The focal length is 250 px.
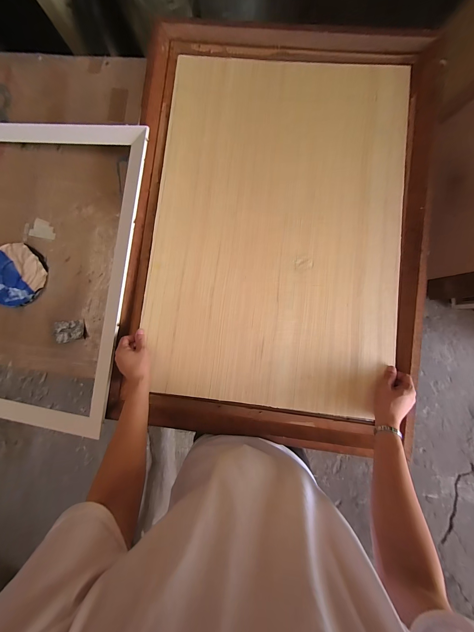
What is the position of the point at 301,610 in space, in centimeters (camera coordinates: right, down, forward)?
(5.2, 23.4, 19.7)

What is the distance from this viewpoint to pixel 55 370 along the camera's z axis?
0.698 meters

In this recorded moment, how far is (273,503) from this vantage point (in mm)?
327

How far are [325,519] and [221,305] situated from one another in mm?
438

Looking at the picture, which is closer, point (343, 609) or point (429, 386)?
point (343, 609)

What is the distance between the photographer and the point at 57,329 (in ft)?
2.177

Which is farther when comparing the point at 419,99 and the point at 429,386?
the point at 429,386

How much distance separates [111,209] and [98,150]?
17.0 cm

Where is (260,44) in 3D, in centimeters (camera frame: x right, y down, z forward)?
(6.2, -72.6, 66.4)

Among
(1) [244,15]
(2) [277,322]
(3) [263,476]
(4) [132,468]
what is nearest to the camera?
(3) [263,476]

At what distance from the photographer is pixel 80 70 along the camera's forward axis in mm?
719

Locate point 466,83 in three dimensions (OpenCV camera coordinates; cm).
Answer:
(102.6, -104.2, 111.0)

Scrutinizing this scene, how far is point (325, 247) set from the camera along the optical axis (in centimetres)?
61.0

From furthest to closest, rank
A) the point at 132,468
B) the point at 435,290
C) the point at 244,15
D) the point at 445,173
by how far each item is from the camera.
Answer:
1. the point at 435,290
2. the point at 445,173
3. the point at 244,15
4. the point at 132,468

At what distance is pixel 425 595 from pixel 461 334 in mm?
1428

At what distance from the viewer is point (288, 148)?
2.095 feet

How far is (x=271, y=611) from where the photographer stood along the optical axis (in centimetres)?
19.6

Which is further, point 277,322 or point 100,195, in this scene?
point 100,195

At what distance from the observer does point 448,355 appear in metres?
1.332

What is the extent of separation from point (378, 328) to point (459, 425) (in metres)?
1.269

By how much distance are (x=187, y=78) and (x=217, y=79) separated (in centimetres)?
8.0

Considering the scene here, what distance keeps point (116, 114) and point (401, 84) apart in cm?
76.1

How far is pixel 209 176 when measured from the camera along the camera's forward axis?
64.2 cm
